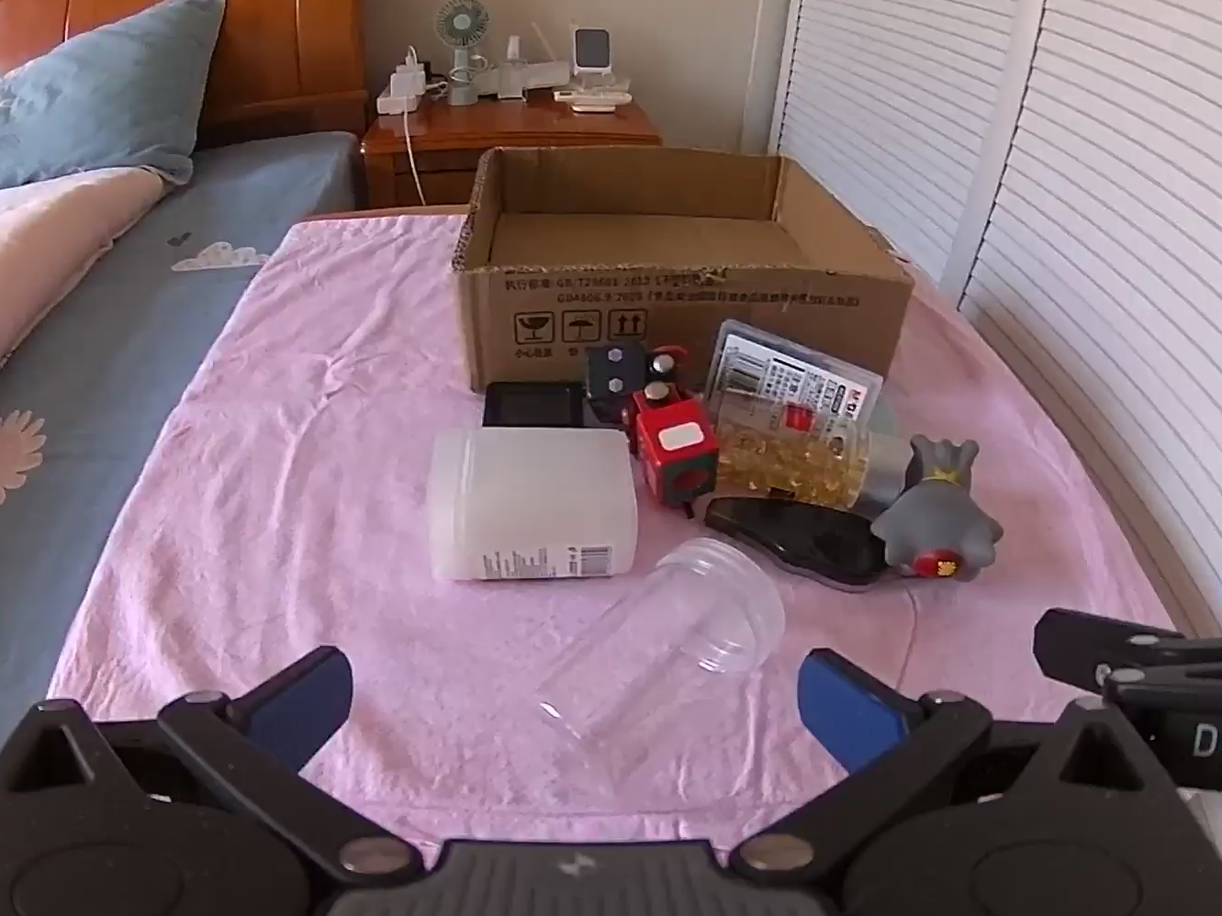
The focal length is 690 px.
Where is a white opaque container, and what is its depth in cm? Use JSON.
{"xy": [520, 502], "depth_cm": 26.7}
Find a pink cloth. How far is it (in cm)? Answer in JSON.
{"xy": [270, 531], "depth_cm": 30.5}
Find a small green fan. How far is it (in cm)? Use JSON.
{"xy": [464, 17], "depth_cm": 99.4}
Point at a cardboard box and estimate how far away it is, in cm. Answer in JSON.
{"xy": [581, 274], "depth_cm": 32.9}
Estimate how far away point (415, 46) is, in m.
1.13
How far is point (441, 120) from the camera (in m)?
1.02
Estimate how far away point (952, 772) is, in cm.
7.2
